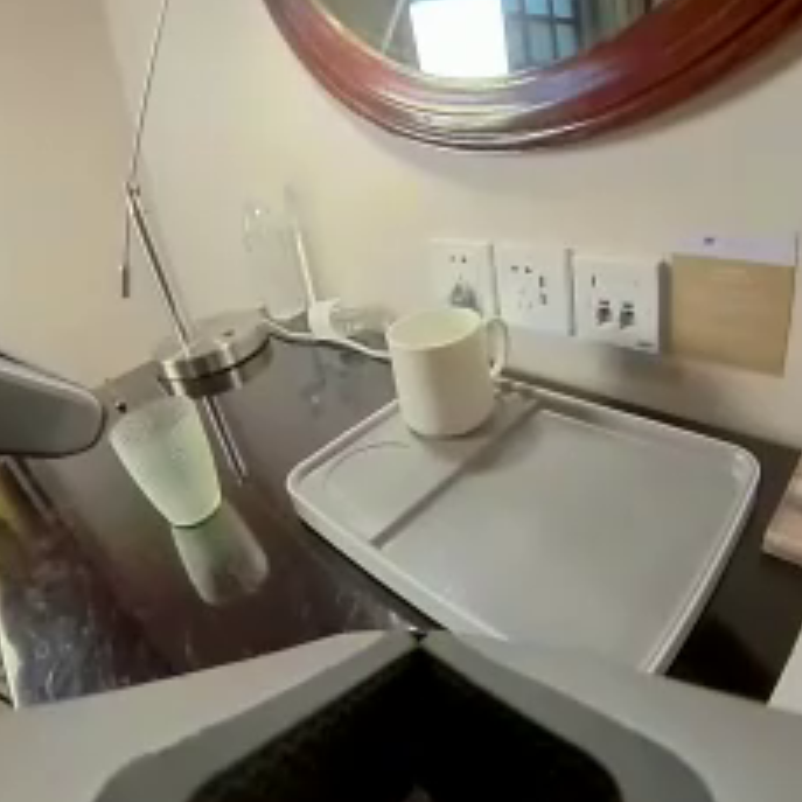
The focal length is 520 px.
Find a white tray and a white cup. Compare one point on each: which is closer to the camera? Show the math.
White tray: pixel (576, 520), depth ≈ 35.5 cm
White cup: pixel (446, 365), depth ≈ 42.4 cm
Depths: 35.5 < 42.4
Answer: white tray
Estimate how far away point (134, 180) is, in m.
0.69
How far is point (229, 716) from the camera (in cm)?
7.3
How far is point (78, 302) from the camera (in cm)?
117.9
